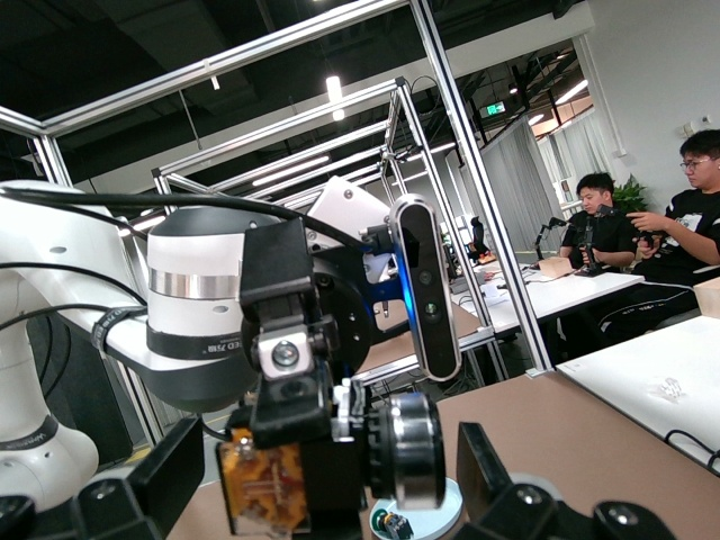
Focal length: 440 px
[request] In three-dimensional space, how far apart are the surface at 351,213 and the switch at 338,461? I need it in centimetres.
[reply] The segment joining the surface at 351,213 and the switch at 338,461 has a length of 16 cm.
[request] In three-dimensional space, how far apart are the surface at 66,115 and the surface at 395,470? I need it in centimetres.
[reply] The segment joining the surface at 66,115 and the surface at 395,470 has a length of 151 cm.
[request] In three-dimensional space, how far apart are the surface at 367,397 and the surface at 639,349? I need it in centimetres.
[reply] The segment joining the surface at 367,397 and the surface at 639,349 has a length of 134 cm.
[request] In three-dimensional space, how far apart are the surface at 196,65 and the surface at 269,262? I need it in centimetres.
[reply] The segment joining the surface at 196,65 and the surface at 269,262 has a length of 132 cm.
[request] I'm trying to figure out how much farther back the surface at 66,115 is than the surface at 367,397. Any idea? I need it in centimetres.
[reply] Compared with the surface at 367,397, the surface at 66,115 is farther from the lens by 108 cm.
